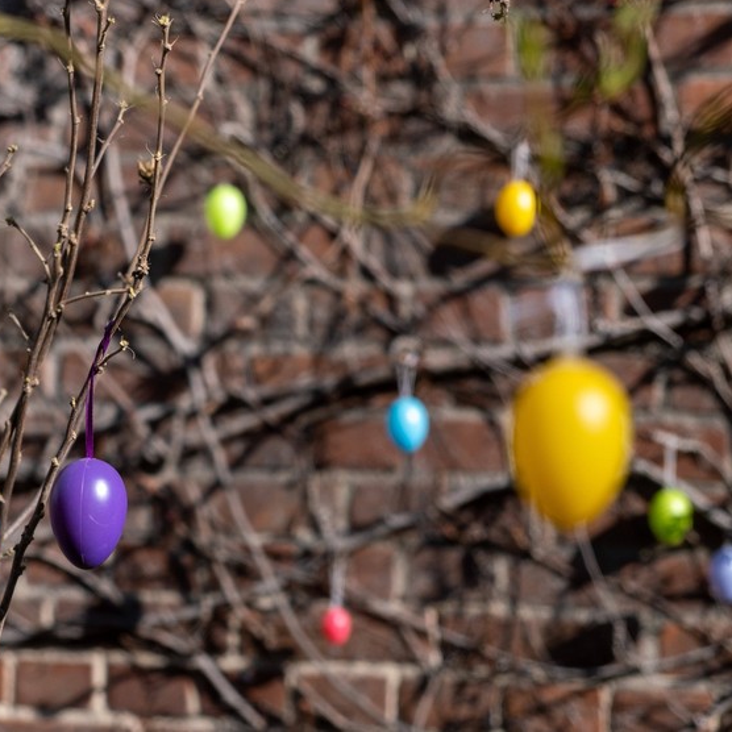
[request] What's the straight distance from the purple ribbon at <91, 387> over to the plastic easter egg at <570, 440>? (in centimetres)
[reply] 25.8 cm
[request] How much farther into the scene does the purple ribbon at <91, 387> lie than the plastic easter egg at <570, 440>? (in centimetres)
[reply] 16.8 cm
[request] Tell me how far into the scene the purple easter egg at <88, 511> sits, measured from the camera. (in centimetres)
[reply] 92.3 cm
[request] distance camera the spot at <578, 391>
(in centimetres)
[reply] 71.8 cm
[request] Quick one: depth of the spot at <553, 392>? (in centimetres)
[reply] 71.9 cm
